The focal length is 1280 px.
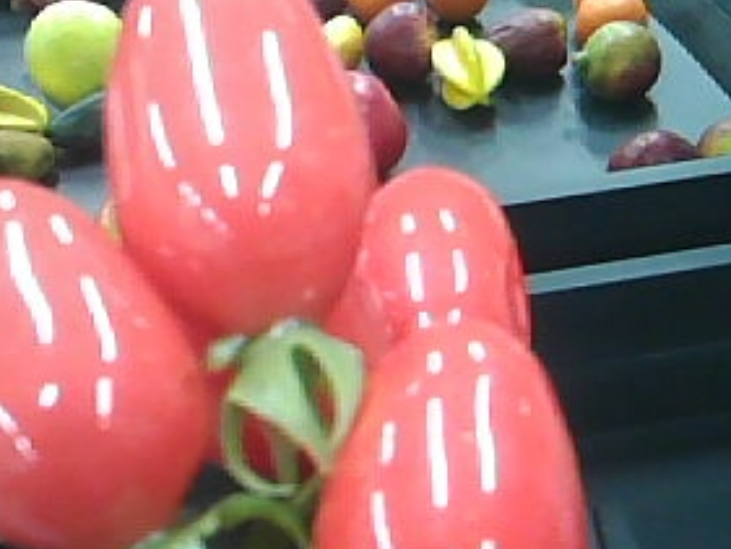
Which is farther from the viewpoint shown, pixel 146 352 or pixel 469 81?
pixel 469 81

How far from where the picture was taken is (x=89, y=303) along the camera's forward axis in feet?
0.320

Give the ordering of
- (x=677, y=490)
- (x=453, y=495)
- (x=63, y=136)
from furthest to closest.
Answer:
(x=63, y=136)
(x=677, y=490)
(x=453, y=495)

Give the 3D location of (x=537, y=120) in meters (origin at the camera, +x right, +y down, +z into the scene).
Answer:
(0.165, -0.148, 1.230)

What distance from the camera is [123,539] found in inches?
3.85

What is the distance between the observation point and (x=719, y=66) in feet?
4.203

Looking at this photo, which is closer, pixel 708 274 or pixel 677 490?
pixel 677 490

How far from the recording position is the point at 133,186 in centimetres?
10.3

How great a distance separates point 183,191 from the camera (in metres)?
0.100

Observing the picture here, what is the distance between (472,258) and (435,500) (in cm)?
3.7

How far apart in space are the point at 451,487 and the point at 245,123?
3.3cm

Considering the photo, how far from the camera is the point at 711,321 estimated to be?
0.923 meters

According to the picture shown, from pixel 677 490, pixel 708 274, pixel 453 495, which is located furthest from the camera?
pixel 708 274

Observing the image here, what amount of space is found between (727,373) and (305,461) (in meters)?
0.849

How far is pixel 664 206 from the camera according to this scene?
99.8cm

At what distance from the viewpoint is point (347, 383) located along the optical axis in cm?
10.1

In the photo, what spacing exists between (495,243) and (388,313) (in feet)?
0.064

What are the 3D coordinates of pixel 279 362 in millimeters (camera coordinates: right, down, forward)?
(-7, 7, 100)

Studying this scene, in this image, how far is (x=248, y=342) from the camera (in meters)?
0.101

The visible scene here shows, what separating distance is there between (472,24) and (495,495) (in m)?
1.374

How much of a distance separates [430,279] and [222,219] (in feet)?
0.091

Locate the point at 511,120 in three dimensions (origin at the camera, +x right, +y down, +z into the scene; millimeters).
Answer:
(141, -149, 1235)

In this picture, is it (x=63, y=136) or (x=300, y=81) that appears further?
(x=63, y=136)
